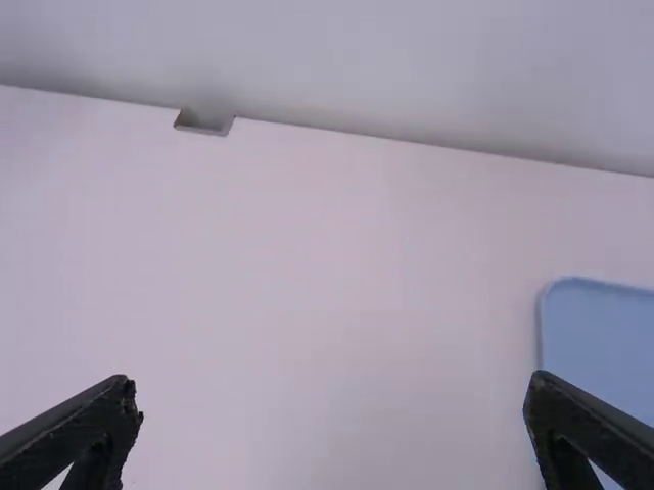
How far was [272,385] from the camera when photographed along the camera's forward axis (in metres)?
0.310

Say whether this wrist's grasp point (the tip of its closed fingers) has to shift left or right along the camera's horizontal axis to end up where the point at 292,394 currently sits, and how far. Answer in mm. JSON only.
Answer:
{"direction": "left", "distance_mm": 28}

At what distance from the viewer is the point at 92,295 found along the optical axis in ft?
1.139

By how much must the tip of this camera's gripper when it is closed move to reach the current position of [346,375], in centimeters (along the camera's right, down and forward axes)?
(1.4, 6.3, 21.9)

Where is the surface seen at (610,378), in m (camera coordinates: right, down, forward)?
(0.220, 0.100, 0.310)

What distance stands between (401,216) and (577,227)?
17.0cm

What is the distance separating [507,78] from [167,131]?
357mm

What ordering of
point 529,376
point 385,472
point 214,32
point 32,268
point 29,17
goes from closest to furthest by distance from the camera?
point 385,472 → point 529,376 → point 32,268 → point 214,32 → point 29,17

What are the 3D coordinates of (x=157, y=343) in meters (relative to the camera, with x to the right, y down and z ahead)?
(-0.139, 0.077, 0.327)

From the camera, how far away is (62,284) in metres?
0.353

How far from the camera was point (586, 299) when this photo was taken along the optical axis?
34.1 centimetres

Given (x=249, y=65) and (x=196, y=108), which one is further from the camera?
(x=196, y=108)

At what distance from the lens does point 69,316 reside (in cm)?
33.8

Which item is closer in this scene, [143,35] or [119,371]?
[119,371]

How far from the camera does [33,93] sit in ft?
1.560

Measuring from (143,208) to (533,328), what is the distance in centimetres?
37.3

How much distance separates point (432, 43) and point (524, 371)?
11.59 inches

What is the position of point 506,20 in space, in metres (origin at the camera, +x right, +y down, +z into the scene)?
(0.150, -0.193, 0.333)

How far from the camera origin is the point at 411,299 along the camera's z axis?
34.5 cm

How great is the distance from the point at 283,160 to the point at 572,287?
11.77 inches

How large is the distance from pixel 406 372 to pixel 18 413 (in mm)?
297

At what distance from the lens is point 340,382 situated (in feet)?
1.021

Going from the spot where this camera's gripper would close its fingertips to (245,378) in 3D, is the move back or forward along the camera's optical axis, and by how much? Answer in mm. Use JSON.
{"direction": "forward", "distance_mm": 218}

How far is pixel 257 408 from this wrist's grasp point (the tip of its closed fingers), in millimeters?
230

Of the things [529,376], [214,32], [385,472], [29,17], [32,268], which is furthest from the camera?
[29,17]

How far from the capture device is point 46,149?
0.431 meters
